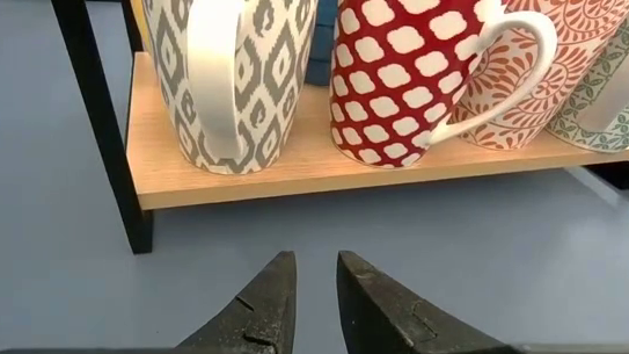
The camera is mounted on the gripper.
[INFO] horizontal and vertical TCP correction for the green-patterned mug located at [611, 110]: 8 inches to the right, 1 inch up
[INFO] fingers to the green-patterned mug located at [611, 110] forward along the gripper's axis: 6 inches
[INFO] end effector tip to the grey-patterned white mug located at [229, 44] distance: 4 inches
